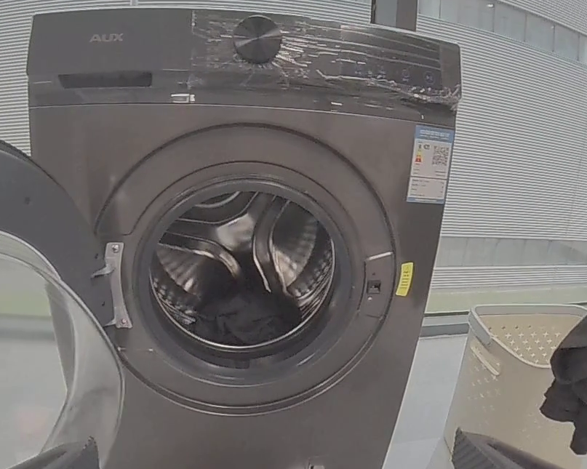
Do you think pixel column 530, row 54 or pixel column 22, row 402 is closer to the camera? Pixel column 22, row 402.
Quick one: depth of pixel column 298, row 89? 18.1 inches.
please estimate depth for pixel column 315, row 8 41.6 inches.
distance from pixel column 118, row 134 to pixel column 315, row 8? 34.9 inches.
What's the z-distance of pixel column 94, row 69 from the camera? 15.7 inches.
